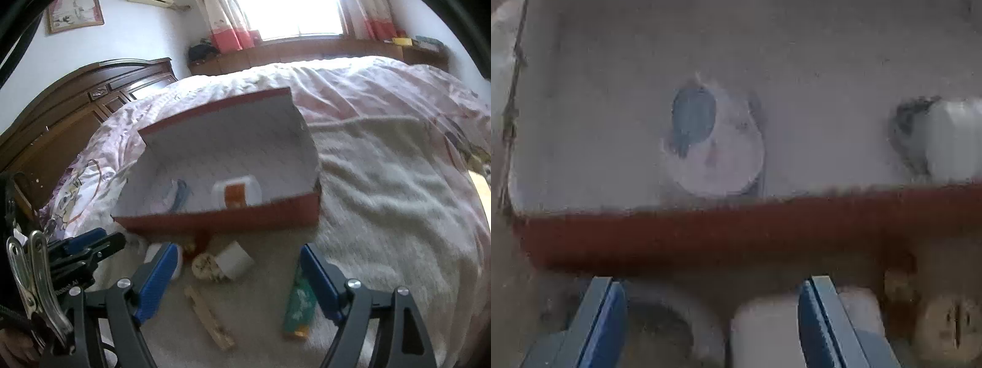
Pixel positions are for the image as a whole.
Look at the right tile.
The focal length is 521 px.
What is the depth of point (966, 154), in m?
0.191
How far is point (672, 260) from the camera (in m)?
0.187
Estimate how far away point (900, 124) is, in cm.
24.3
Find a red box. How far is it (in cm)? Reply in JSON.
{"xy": [800, 223], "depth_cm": 17.5}
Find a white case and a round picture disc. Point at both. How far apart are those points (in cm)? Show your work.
White case: at (770, 367), depth ≈ 16.2 cm
Round picture disc: at (715, 139), depth ≈ 21.6 cm
Difference across the image ≈ 7.9 cm
Depth difference = 21.6 - 16.2 = 5.4 cm
Distance = √(difference across the image² + depth difference²) = √(7.9² + 5.4²) = 9.6 cm
